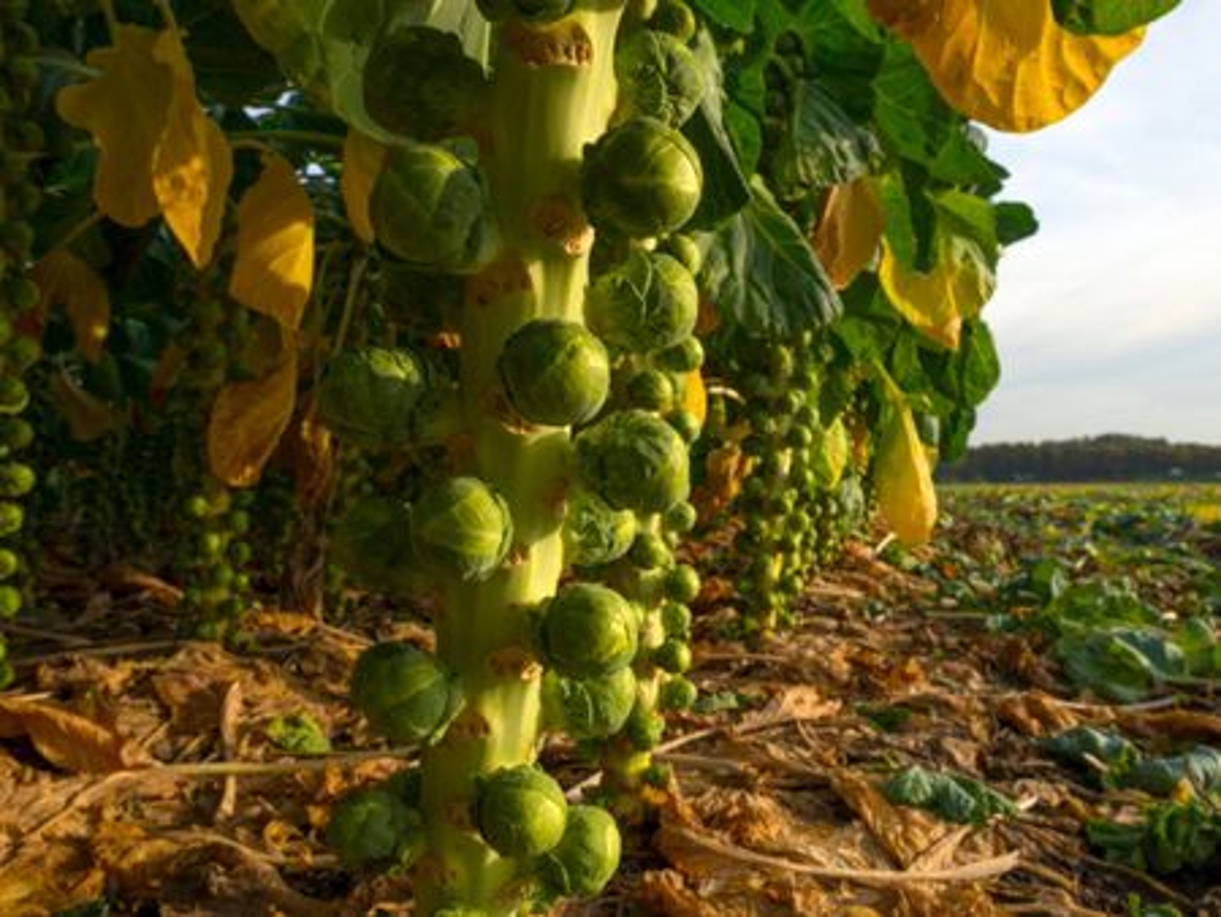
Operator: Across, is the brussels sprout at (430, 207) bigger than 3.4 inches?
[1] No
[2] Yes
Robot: [1] No
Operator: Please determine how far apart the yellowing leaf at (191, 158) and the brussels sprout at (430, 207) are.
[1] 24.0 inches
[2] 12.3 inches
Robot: [2] 12.3 inches
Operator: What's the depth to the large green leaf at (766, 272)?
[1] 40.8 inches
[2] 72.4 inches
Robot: [1] 40.8 inches
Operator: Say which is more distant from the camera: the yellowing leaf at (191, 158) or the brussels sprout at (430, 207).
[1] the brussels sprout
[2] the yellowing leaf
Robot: [2] the yellowing leaf
